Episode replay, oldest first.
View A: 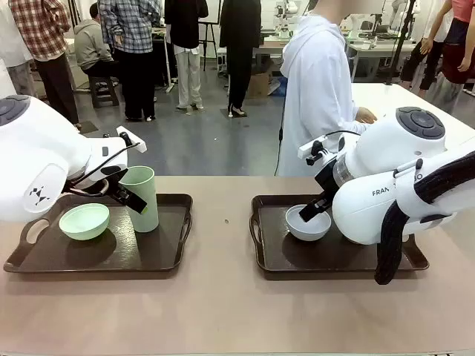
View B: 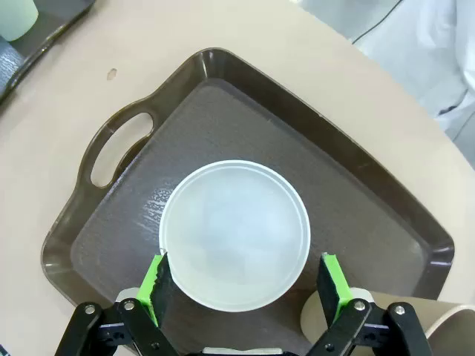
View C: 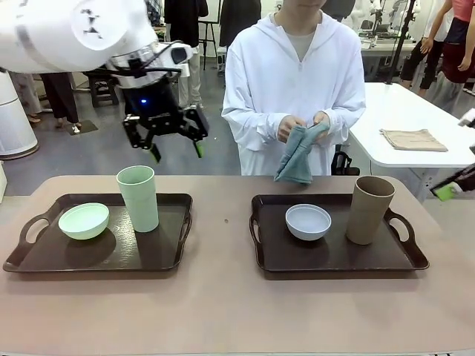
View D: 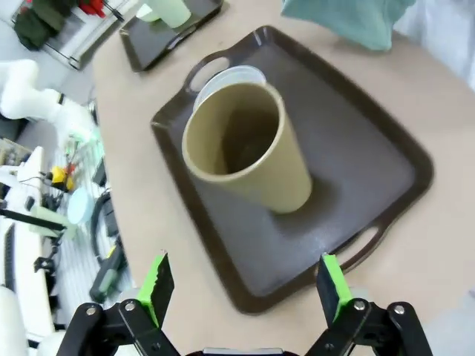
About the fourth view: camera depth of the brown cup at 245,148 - 12.0 inches.
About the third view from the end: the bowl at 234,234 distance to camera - 8.7 inches.
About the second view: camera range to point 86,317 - 3.1 inches.
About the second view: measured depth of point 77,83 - 9.8 inches.
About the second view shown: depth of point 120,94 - 10.0 inches.
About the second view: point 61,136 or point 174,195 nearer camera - Point 174,195.
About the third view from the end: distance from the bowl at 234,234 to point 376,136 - 8.1 inches.
